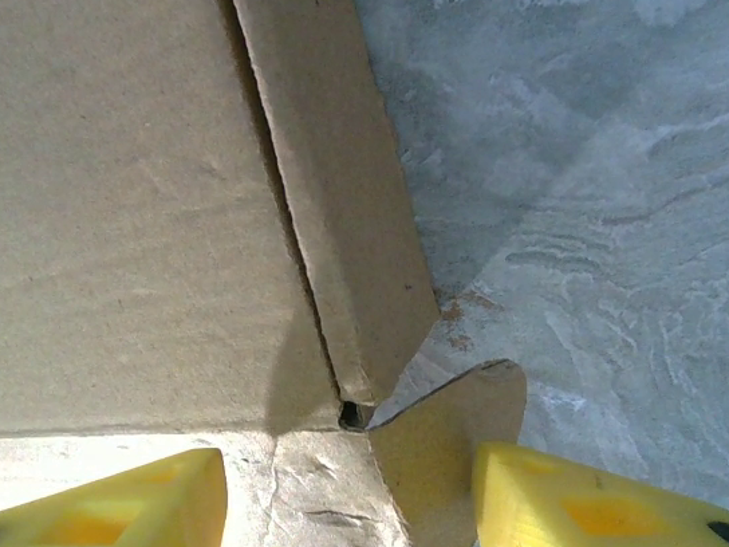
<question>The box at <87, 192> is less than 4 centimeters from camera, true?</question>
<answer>no</answer>
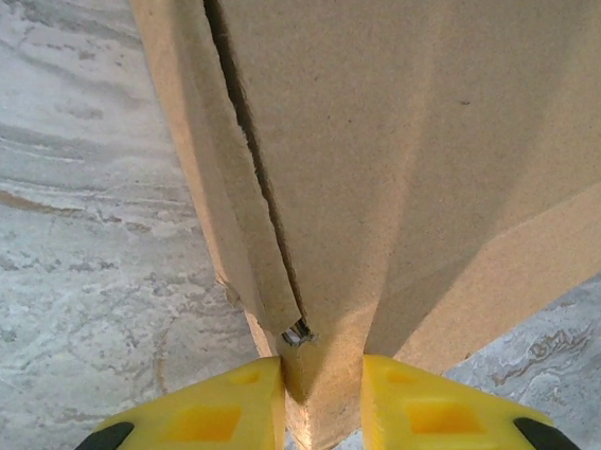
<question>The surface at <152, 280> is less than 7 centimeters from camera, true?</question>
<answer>no</answer>
